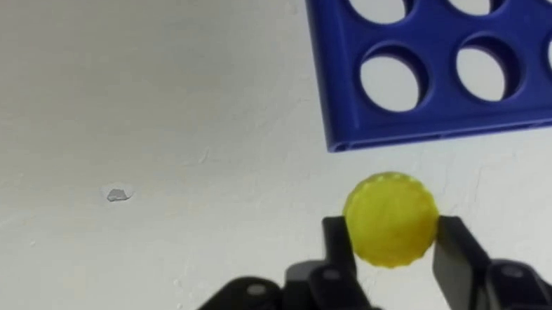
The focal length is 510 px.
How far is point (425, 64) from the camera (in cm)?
18.0
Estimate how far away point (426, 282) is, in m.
0.398
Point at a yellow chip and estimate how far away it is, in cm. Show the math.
Location: (391, 212)
Opposite edges: (379, 174), (406, 265)
Apparent size = √((406 - 379)² + (265 - 174)²) = 95 px
True size ≈ 3.2 cm
Distance = focal length × true size / apparent size = 510 × 3.2 / 95 = 17.2 cm
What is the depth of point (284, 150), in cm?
38.4
